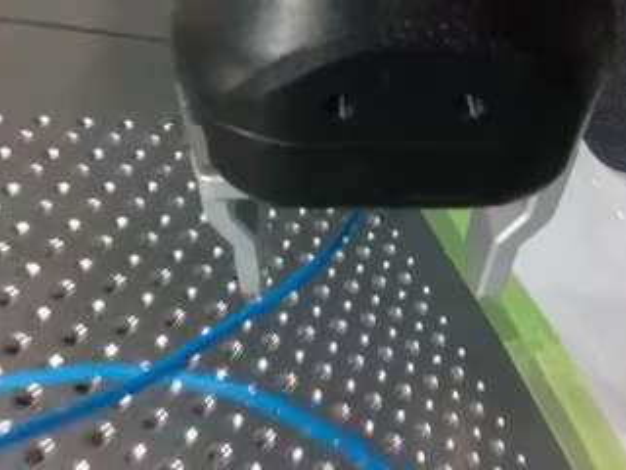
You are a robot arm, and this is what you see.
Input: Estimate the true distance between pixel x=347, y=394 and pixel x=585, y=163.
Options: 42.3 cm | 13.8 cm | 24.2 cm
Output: 42.3 cm
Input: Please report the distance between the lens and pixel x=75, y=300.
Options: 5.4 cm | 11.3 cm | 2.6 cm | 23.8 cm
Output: 23.8 cm
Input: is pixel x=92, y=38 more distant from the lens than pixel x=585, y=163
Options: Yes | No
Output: No
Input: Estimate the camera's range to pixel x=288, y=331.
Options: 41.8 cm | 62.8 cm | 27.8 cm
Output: 27.8 cm
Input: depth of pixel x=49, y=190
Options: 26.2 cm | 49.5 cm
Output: 26.2 cm
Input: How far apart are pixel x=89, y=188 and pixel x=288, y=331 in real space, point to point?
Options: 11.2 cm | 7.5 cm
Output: 11.2 cm
